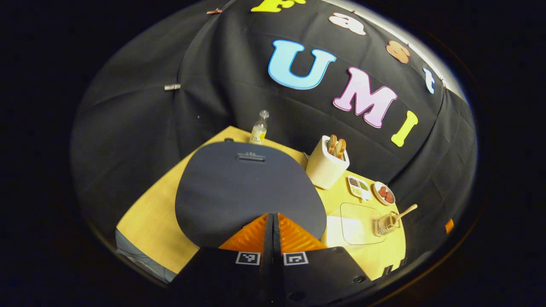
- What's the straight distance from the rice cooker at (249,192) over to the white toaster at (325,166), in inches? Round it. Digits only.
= 14
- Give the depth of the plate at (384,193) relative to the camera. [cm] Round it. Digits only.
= 58
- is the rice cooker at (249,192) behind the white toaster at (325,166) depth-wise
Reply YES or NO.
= NO.
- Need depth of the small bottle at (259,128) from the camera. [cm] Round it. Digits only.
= 57
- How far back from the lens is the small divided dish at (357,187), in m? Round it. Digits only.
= 0.58
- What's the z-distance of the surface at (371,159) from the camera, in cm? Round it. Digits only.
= 73
